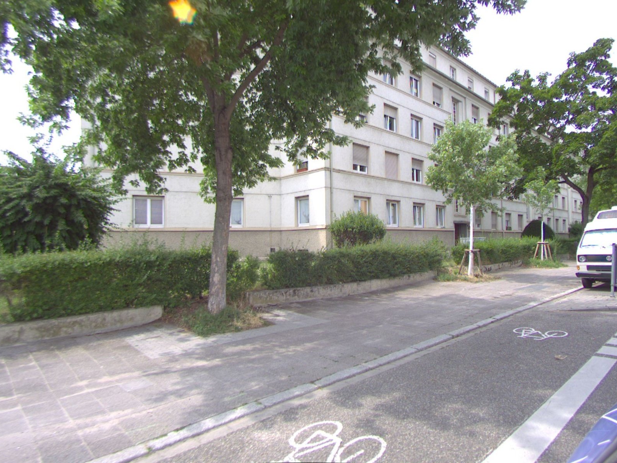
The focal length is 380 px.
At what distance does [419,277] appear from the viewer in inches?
523

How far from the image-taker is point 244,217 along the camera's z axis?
22.5 metres

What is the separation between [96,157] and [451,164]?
37.4ft

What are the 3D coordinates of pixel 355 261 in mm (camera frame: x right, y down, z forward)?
(1381, 851, 11215)

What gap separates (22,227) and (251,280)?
5.48 metres

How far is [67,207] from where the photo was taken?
948 centimetres

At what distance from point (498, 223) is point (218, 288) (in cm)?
3558

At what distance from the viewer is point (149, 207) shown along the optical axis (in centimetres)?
2084

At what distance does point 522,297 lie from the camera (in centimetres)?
1007

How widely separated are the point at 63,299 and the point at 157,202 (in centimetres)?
1569

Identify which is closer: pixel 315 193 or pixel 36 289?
pixel 36 289

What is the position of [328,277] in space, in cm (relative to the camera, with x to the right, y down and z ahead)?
(56, 122, 1051)

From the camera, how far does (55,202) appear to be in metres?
9.09

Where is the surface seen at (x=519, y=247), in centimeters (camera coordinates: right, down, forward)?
(1094, 78, 1986)

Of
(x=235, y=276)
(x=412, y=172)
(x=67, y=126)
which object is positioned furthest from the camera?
(x=412, y=172)

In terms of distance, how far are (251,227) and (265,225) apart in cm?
86

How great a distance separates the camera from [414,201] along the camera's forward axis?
86.6 feet

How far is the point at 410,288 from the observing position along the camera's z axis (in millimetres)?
11689

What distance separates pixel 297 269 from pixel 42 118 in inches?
233

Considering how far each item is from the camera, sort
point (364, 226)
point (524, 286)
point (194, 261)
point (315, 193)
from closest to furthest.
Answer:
point (194, 261) → point (524, 286) → point (364, 226) → point (315, 193)

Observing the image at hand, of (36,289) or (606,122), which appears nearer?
(36,289)

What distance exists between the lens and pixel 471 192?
1448 centimetres

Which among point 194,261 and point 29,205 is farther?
point 29,205
